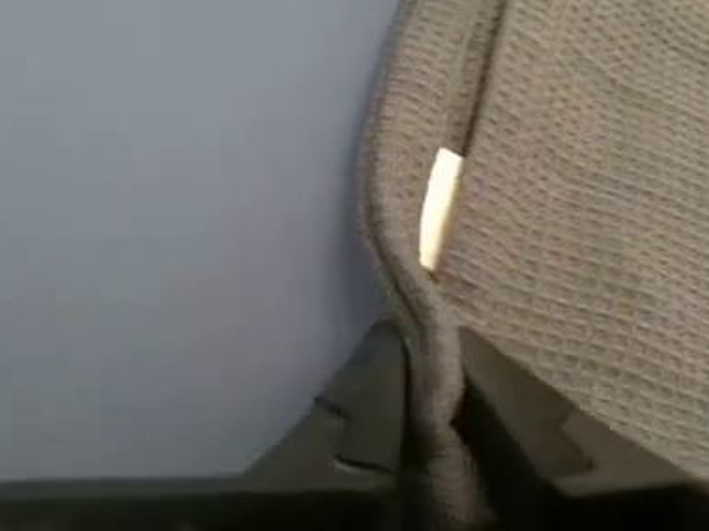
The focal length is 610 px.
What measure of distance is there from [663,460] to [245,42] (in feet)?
0.321

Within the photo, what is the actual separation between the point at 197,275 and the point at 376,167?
36 mm

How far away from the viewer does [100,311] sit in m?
0.098

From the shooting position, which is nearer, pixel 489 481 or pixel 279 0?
pixel 489 481

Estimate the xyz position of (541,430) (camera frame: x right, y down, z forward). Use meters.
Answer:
(0.021, 0.019, 0.069)

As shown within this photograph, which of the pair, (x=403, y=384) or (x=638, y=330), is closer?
(x=403, y=384)

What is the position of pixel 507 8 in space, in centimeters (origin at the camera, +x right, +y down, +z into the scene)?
(3.2, -5.4, 12.4)

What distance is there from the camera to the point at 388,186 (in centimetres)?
10.7

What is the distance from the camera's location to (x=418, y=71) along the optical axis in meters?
0.115

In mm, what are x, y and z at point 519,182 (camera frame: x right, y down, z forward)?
(32, -16, 115)

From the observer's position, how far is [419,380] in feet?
0.300

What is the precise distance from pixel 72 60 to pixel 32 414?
0.059 metres

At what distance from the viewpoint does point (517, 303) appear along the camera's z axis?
4.29 inches

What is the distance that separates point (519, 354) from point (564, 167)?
39 millimetres

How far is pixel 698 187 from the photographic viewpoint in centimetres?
12.7

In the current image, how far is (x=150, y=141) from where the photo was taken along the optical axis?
0.346 ft

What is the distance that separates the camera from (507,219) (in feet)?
0.368

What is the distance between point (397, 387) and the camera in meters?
0.080

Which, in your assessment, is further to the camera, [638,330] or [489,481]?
[638,330]

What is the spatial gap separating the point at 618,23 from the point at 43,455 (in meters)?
0.141
